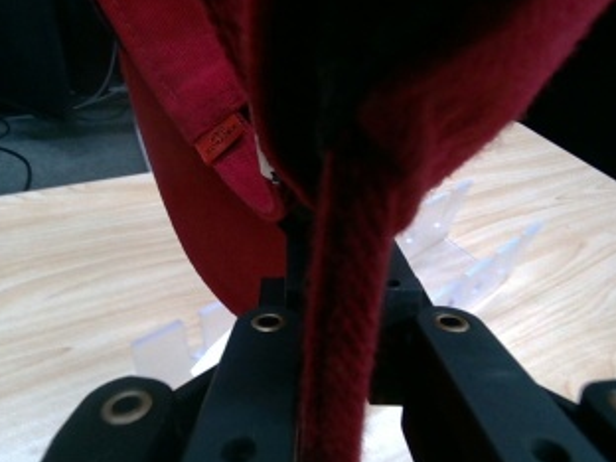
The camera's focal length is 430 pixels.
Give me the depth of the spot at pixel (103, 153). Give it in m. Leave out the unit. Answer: 1.508
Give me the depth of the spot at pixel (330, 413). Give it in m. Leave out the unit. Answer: 0.062
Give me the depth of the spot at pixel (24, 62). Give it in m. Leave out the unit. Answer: 1.362
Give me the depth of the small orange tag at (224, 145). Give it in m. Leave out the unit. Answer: 0.126
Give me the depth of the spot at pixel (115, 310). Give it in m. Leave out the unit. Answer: 0.289
